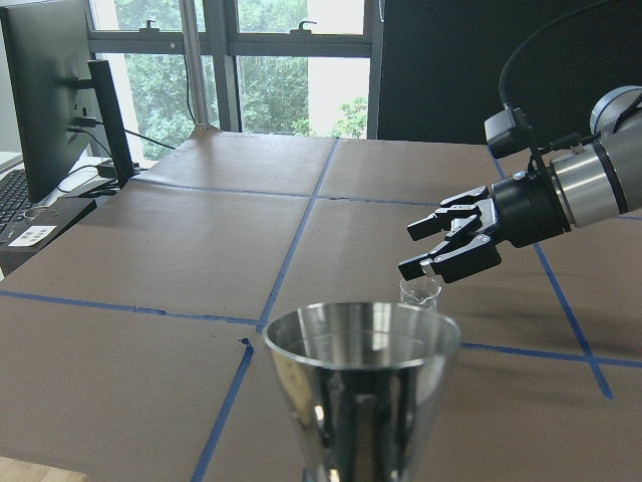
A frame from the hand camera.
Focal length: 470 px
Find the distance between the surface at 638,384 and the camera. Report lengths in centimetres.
51.1 cm
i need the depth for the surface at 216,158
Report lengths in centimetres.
113.9 cm
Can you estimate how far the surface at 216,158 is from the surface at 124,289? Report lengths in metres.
0.552 m
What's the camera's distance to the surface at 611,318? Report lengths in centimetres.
61.0 cm
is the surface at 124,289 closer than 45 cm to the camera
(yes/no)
no
